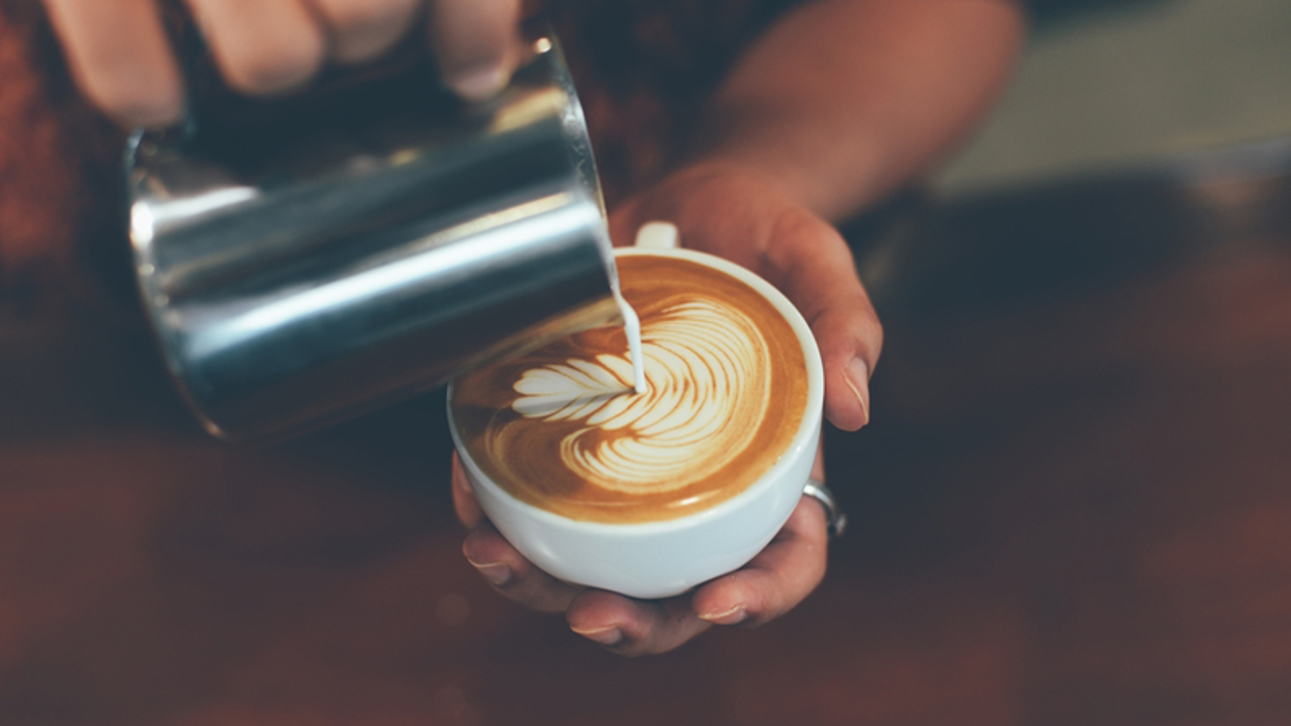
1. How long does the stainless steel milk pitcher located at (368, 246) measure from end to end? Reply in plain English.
Looks like 10.3 centimeters.
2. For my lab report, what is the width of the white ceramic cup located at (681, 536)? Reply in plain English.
Around 9.1 centimeters, I'd say.
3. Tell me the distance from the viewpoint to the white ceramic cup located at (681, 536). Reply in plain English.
Its depth is about 27.5 centimeters.
